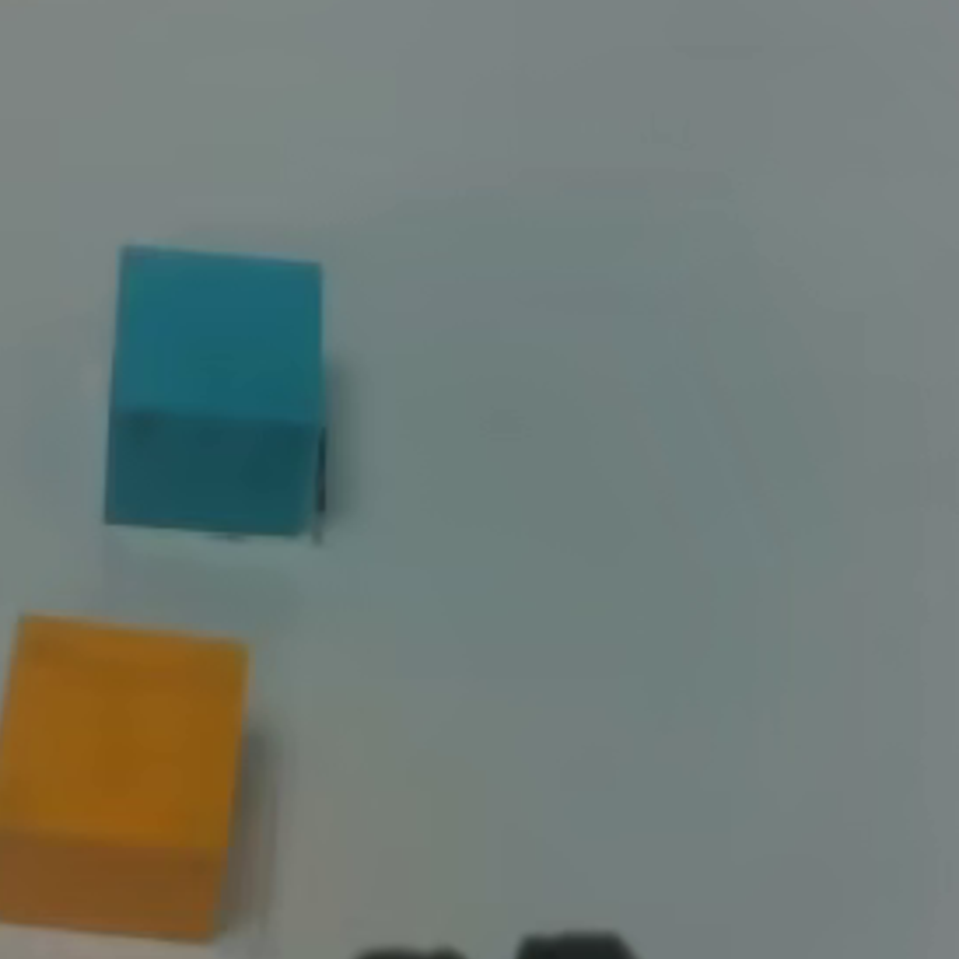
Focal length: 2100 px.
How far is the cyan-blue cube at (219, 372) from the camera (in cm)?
41.5
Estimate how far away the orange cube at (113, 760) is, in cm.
36.9
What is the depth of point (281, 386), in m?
0.398
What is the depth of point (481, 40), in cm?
52.4
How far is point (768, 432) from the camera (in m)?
0.461
